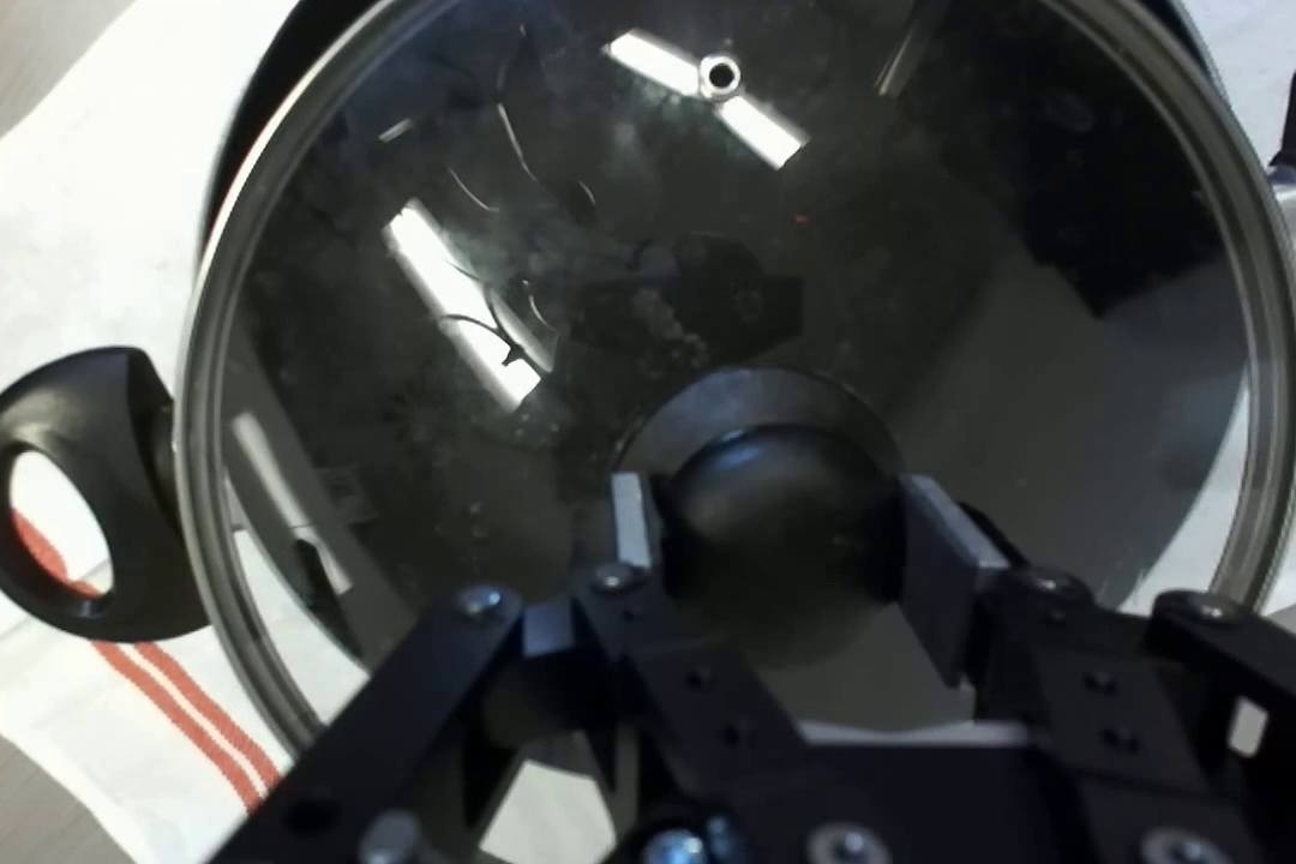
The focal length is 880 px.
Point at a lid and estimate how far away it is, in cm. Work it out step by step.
Position in the image: (895, 205)
Opposite edges: (180, 399), (1275, 233)
Size in pixels = √((1275 − 180)² + (399 − 233)²) = 1108 px
True size ≈ 24.6 cm
Depth = focal length × true size / size in pixels = 880 × 24.6 / 1108 = 19.5 cm
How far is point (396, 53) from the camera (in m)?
0.19
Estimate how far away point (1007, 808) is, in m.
0.09
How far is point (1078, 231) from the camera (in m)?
0.19
